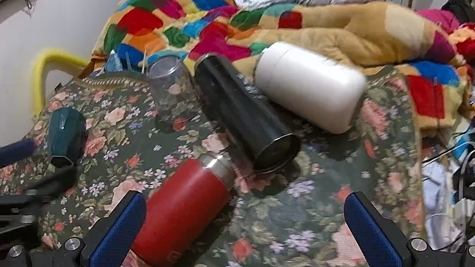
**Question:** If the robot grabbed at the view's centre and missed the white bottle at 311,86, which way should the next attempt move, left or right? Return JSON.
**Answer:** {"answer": "right"}

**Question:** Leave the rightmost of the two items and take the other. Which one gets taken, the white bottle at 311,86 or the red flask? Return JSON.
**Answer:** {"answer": "the red flask"}

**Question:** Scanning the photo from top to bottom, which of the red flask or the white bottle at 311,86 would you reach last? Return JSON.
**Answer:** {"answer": "the red flask"}

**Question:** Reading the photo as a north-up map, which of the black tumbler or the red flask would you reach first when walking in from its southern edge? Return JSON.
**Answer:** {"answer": "the red flask"}

